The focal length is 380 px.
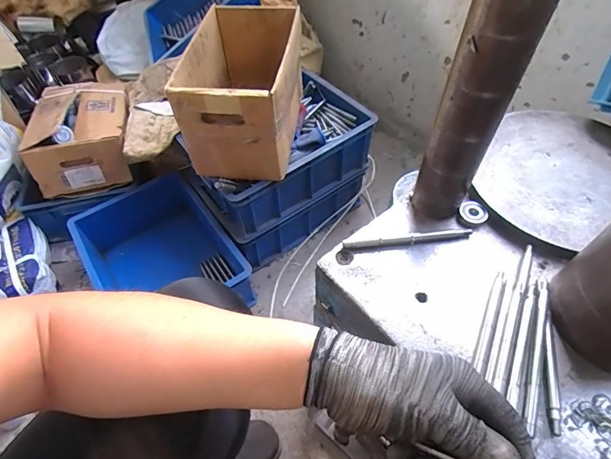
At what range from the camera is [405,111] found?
1237mm

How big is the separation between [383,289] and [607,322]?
20.9 centimetres

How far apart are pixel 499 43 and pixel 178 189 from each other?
84.5 cm

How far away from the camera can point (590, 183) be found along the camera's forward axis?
51.0cm

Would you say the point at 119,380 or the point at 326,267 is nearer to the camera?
the point at 119,380

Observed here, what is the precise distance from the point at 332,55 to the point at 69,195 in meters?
1.014

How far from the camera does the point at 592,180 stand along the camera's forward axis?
20.26 inches

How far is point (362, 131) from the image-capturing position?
2.843 ft

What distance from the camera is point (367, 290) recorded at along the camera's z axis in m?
0.450

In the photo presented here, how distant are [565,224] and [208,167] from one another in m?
0.605

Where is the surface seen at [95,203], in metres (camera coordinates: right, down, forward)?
(-0.538, -0.067, 0.958)

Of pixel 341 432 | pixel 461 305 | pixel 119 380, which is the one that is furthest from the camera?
pixel 341 432

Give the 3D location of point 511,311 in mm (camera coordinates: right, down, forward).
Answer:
(222, 89, 411)

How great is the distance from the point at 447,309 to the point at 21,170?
1.064 m

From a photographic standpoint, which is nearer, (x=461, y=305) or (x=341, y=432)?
(x=461, y=305)

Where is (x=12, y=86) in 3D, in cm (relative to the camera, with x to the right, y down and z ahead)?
(-94.6, -46.2, 121.0)

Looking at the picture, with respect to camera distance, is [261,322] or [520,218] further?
[520,218]

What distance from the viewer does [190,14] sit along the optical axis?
4.210 ft

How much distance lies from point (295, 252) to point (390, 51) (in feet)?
2.243

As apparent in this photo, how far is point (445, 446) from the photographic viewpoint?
246 mm

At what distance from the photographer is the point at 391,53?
116.2 cm

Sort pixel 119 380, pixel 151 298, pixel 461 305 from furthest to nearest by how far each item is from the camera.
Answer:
pixel 461 305
pixel 151 298
pixel 119 380

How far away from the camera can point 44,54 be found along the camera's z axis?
1.337 m
